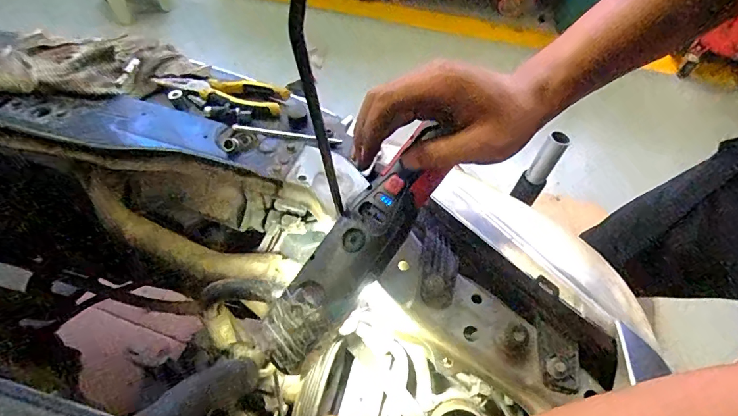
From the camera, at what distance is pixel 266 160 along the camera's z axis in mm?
500

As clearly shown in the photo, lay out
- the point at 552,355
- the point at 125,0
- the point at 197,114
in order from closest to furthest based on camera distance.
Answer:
the point at 552,355 → the point at 197,114 → the point at 125,0

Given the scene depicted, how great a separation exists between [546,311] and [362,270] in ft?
0.546

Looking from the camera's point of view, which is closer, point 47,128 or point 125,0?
point 47,128

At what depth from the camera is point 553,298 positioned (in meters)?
0.383

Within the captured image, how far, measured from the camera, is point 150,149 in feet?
1.609

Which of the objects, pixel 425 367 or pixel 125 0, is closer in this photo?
pixel 425 367

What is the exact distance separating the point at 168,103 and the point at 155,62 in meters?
0.103

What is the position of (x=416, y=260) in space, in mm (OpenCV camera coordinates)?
(46, 50, 413)

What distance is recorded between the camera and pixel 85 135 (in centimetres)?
49.7

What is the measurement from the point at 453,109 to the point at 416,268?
0.160 metres

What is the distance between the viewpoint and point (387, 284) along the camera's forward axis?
40.4 centimetres

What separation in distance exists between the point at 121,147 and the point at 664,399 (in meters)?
0.541

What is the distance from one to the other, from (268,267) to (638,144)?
642 millimetres

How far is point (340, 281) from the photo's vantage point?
384 mm

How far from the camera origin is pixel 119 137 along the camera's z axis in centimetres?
49.7

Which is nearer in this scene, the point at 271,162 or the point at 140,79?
the point at 271,162

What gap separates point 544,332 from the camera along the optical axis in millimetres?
375

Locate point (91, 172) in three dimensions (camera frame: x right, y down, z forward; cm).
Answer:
(-32.5, -4.1, 50.5)

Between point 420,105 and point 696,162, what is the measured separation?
0.620 meters

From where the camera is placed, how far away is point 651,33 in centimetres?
33.6

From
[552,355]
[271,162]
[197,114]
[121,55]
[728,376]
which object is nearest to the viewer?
[728,376]

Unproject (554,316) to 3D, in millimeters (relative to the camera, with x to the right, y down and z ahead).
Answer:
(163, 95, 378)
